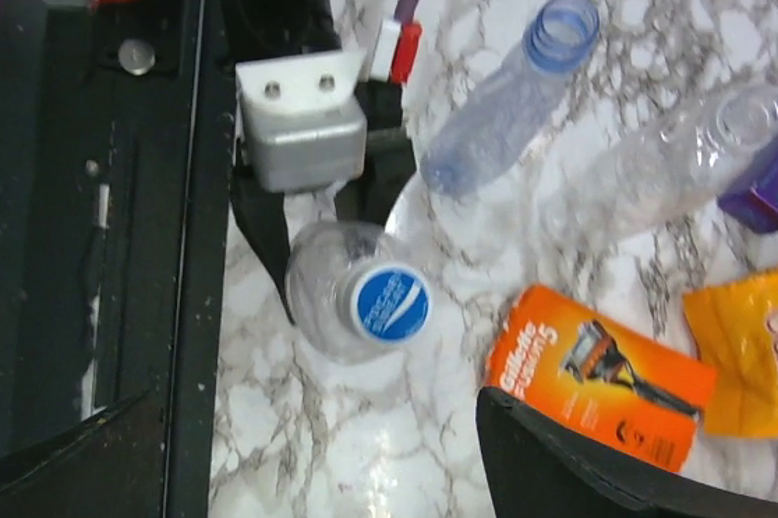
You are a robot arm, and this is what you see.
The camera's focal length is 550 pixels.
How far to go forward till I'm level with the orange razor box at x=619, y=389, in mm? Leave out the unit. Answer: 169
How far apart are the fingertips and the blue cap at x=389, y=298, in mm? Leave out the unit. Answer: 49
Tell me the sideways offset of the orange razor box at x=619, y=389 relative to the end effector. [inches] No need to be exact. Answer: right: 9
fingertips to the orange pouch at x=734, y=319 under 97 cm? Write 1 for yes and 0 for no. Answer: 1
